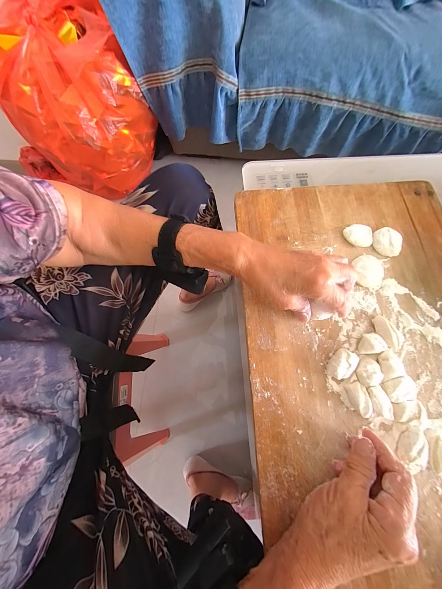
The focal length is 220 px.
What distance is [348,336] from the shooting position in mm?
273

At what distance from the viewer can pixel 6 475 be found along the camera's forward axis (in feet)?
0.53

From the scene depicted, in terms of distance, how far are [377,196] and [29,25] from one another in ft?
2.77

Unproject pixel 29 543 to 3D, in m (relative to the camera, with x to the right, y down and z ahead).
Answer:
(-0.155, 0.201, 0.178)

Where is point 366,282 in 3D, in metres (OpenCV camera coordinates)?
(0.191, -0.016, 0.289)

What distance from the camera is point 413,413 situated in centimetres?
23.6

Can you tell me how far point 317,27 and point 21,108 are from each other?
0.79 metres

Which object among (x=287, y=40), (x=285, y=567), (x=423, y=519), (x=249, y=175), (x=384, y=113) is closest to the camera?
(x=285, y=567)

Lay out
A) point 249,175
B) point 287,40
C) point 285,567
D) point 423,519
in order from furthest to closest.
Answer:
1. point 287,40
2. point 249,175
3. point 423,519
4. point 285,567

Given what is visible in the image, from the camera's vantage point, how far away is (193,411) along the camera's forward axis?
679mm

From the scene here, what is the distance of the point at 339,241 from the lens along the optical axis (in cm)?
31.2

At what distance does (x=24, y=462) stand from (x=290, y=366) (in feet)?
0.85

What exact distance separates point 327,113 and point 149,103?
53.0 cm

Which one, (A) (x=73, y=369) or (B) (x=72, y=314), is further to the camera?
(B) (x=72, y=314)

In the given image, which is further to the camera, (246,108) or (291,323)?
(246,108)

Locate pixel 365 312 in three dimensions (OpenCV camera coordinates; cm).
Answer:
(18.6, 2.3, 28.3)

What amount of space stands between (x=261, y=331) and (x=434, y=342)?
8.34 inches

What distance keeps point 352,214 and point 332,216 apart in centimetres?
3.0

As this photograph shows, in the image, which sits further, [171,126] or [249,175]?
[171,126]

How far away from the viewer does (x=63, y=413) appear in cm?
22.5

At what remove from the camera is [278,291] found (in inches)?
8.76

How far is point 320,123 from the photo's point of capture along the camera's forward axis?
0.67m

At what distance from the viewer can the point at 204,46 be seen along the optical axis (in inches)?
21.98
